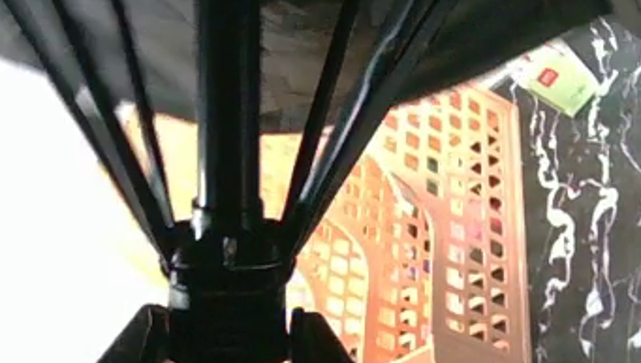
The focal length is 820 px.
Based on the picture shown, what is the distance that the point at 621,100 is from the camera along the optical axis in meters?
0.609

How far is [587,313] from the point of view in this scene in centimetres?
55.1

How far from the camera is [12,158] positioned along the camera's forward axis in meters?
0.867

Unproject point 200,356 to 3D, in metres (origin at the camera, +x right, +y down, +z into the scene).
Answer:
(-0.020, 0.029, 0.130)

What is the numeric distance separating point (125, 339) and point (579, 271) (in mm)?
497

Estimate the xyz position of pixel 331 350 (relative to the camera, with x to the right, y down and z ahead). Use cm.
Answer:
(0.2, 2.5, 11.9)

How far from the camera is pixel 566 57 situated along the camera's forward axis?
24.91 inches

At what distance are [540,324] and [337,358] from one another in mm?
502

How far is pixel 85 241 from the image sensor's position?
0.872m

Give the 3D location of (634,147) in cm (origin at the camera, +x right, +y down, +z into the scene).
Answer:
(21.7, -2.3, 58.0)

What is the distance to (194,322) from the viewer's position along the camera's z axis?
12.9cm

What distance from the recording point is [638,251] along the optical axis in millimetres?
536

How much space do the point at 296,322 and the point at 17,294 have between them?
2.445 ft

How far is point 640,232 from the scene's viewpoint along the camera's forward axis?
0.542 meters

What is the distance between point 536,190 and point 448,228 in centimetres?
7.4

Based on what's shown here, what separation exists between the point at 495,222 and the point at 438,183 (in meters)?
0.065

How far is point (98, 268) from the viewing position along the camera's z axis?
0.868m
